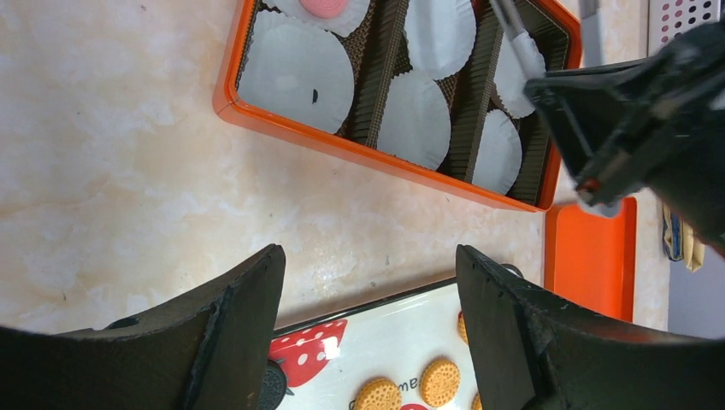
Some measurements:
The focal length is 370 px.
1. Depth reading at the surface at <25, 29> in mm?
209mm
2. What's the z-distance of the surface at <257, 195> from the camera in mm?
282mm
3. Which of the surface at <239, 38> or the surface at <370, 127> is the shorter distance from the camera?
The surface at <239, 38>
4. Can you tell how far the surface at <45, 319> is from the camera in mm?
223mm
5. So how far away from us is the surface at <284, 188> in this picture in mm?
292mm
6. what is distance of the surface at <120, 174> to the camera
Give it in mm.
237mm
